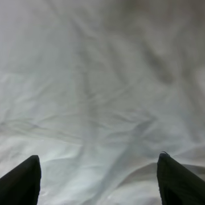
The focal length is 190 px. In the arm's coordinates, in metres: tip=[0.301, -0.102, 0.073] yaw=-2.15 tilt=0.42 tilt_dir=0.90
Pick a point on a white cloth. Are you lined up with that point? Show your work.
White cloth: pixel (99, 85)
Going straight down, the gripper lands at: (135, 108)
Gap right in the image ≈ -0.036 m
Gap up in the image ≈ 0.016 m
Image right, in the arm's axes = (cos(yaw), sin(yaw)) = (cos(-2.15), sin(-2.15)) = (-0.547, -0.837)
Image up, in the arm's axes = (-sin(yaw), cos(yaw)) = (0.837, -0.547)
Move = gap right × image right + gap up × image up = -0.036 × (-0.547, -0.837) + 0.016 × (0.837, -0.547) = (0.033, 0.021) m
Goal = tip + move = (0.301, -0.102) + (0.033, 0.021) = (0.334, -0.081) m
Distance to move = √(0.033² + 0.021²) = 0.039 m
Lined up (within 0.02 m)? 0.039 ≥ 0.02, so no
